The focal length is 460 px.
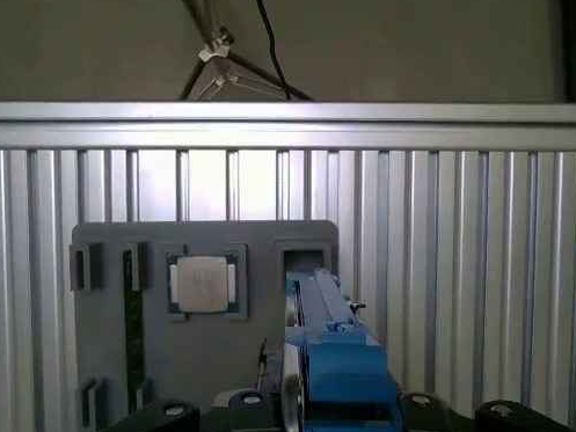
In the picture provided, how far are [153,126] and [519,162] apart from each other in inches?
11.50

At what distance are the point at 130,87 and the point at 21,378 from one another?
91.7 cm

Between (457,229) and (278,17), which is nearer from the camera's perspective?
(457,229)

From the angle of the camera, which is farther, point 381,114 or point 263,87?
point 263,87

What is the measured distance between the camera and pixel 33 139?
35.5 cm

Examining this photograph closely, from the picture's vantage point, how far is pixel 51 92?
3.731ft

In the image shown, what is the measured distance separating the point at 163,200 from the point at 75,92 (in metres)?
0.94

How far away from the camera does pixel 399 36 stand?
3.749 ft

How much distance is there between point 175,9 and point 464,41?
0.73 meters

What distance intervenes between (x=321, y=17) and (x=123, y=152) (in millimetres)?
923

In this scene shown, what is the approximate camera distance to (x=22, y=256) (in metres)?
0.36

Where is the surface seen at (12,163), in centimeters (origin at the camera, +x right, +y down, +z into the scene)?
(-21.8, -4.1, 35.6)

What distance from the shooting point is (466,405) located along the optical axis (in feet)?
1.19

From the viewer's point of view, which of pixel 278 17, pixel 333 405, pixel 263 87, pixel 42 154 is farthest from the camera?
pixel 278 17

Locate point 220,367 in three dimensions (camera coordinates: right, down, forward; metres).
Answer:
(-0.053, 0.119, 0.353)

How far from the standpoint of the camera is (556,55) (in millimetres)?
1146

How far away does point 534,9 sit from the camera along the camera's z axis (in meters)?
1.15

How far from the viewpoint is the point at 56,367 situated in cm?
36.0

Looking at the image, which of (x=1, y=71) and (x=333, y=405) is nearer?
(x=333, y=405)

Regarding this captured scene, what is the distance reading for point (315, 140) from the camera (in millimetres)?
358

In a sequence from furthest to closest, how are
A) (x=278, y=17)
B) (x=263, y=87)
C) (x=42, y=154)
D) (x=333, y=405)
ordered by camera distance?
(x=278, y=17), (x=263, y=87), (x=42, y=154), (x=333, y=405)

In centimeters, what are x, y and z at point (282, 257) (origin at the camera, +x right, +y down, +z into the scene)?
(-0.4, 3.1, 33.5)

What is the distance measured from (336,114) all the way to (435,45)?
0.92m
